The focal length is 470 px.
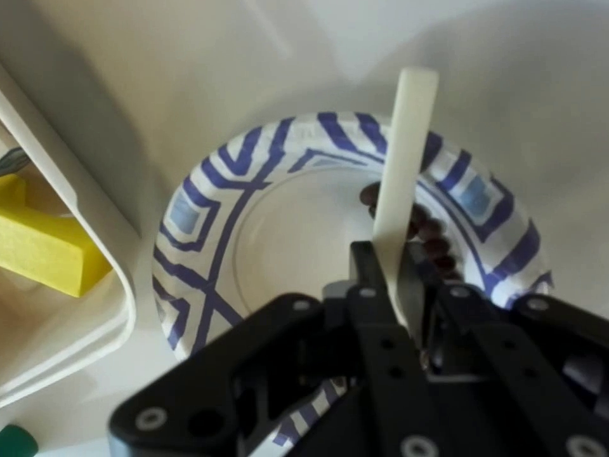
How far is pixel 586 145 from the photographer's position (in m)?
0.163

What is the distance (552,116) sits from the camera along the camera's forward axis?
162mm

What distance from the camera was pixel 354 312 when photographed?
119 mm

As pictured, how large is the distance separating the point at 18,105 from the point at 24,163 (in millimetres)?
46

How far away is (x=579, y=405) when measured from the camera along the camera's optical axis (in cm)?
7.8

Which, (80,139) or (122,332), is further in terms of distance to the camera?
(80,139)

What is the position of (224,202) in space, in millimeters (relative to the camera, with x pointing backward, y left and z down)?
(-177, 31, -10)

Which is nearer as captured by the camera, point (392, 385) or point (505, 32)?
point (392, 385)

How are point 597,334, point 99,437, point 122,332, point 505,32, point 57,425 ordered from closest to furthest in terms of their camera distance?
point 99,437, point 597,334, point 505,32, point 122,332, point 57,425

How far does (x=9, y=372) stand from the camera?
23.7 cm

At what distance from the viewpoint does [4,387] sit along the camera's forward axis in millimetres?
231

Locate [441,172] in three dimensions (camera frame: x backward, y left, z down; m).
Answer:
(-0.153, -0.045, -0.018)

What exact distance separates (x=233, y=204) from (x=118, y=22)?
0.086 meters

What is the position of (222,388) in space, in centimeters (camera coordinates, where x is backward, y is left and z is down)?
(-9.0, 1.6, 3.1)

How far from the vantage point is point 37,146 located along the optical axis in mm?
160

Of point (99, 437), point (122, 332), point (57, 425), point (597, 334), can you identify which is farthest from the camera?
point (57, 425)

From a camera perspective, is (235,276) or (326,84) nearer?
(326,84)

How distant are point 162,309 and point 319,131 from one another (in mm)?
92

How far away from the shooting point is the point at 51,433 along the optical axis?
12.31 inches

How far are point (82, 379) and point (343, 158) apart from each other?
223 mm

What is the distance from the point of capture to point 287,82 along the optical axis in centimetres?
17.8

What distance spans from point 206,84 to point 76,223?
0.084 m

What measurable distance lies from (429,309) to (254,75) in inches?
4.28
